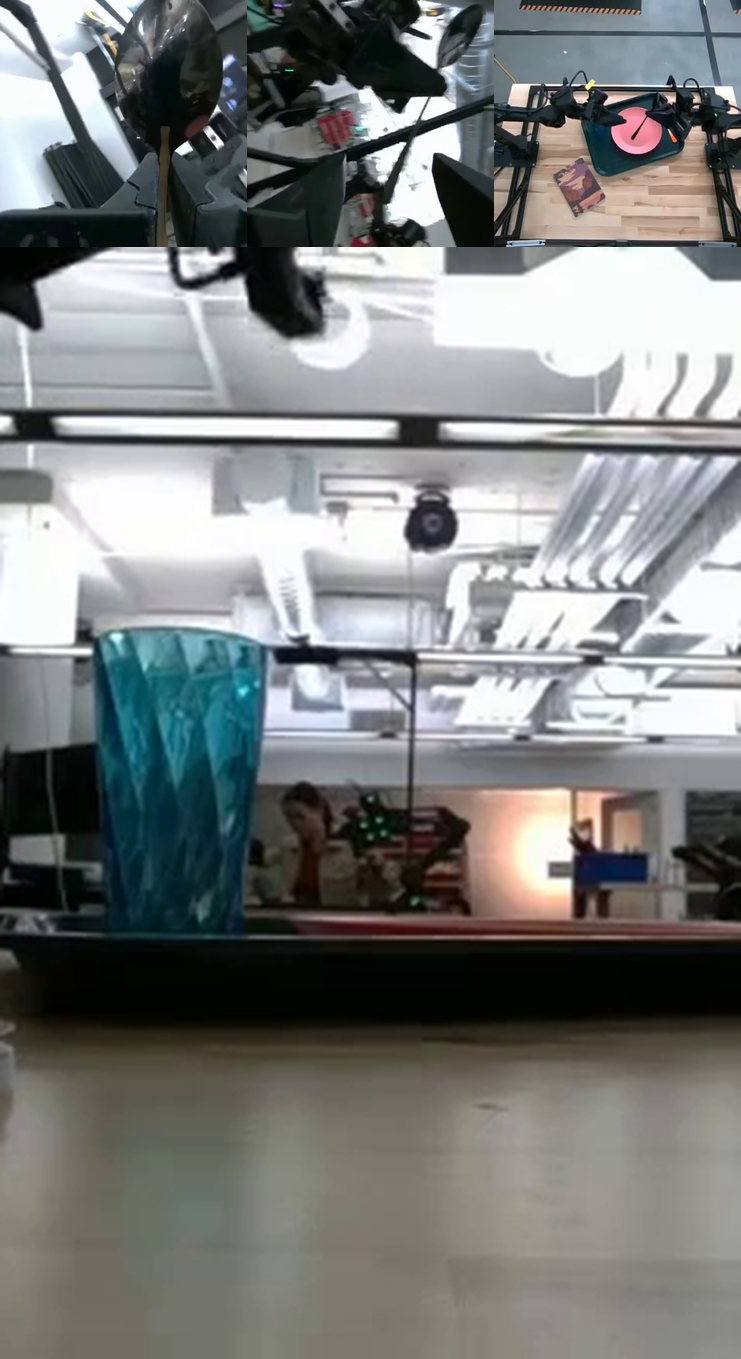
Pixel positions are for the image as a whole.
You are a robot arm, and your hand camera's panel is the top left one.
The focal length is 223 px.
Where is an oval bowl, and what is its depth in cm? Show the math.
Pixel: (169, 69)
Endpoints: (116, 77), (222, 75)
Apparent span = sqrt((222 - 116)**2 + (77 - 75)**2) = 106 px
Physical span ~ 4.5 cm
Depth = focal length * physical span / apparent span = 223 * 4.5 / 106 = 9.5 cm
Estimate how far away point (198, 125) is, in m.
0.098
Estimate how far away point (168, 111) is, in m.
0.096
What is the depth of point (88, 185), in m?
2.815
